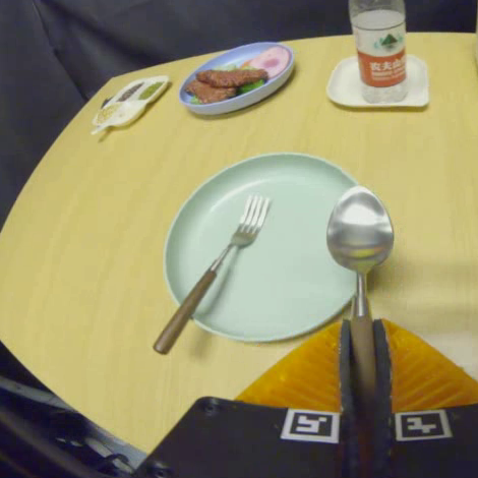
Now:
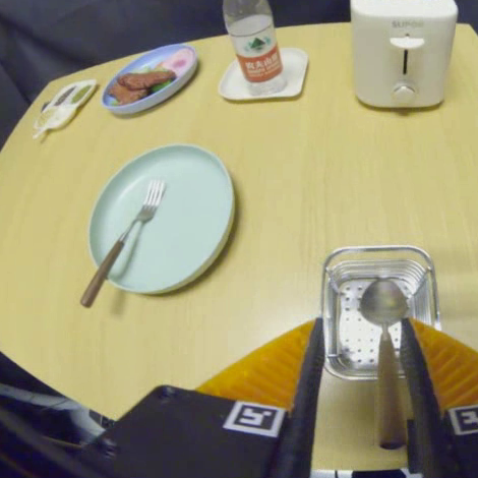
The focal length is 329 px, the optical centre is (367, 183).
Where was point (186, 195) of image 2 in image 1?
[298, 214]
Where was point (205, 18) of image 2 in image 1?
[291, 20]
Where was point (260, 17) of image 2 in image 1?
[391, 12]
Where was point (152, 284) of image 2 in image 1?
[252, 328]
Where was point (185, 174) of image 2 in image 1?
[297, 188]
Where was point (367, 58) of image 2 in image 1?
out of view
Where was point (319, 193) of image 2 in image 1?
[472, 221]
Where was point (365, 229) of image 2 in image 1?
out of view
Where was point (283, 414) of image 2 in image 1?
on the gripper
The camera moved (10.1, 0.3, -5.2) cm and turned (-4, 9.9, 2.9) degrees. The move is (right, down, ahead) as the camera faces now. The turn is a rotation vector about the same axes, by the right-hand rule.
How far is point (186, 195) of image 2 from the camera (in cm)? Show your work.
In image 1: (298, 214)
Lens distortion: too large to triangulate
Depth by eye ≈ 35.6 cm
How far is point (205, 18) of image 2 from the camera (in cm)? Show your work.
In image 1: (291, 20)
Lens distortion: too large to triangulate
Depth by eye ≈ 63.4 cm
